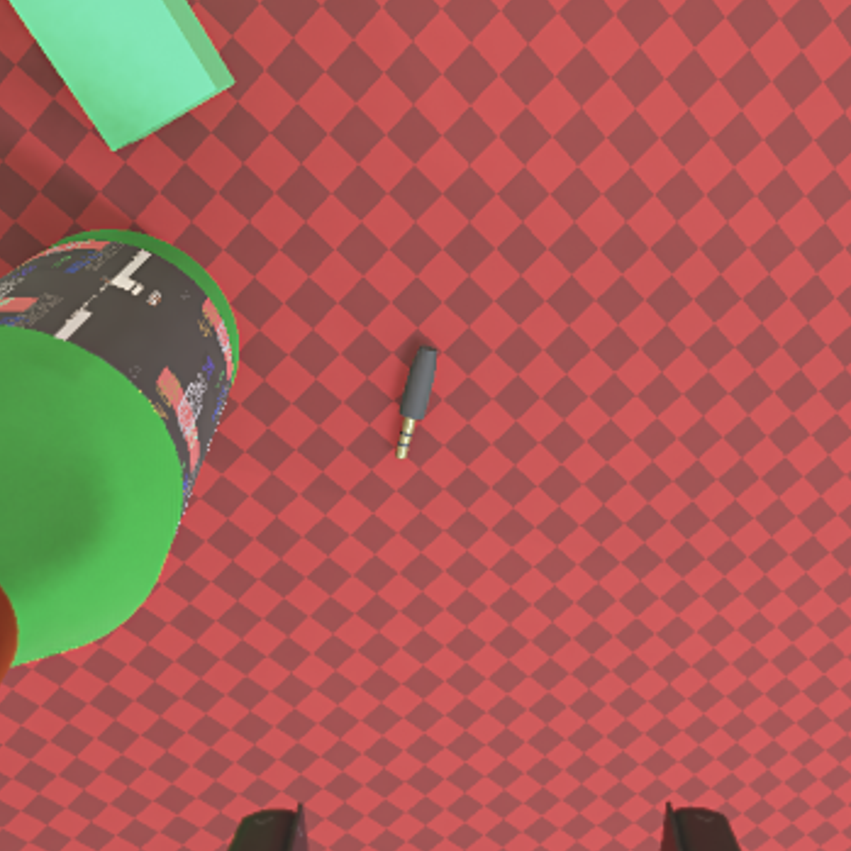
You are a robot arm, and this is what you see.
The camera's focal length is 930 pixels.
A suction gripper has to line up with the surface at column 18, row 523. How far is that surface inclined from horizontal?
61°

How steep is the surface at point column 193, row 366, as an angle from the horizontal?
90°

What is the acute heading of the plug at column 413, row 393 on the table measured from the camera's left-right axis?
76°

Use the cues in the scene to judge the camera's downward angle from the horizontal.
68°

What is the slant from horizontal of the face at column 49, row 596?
61°

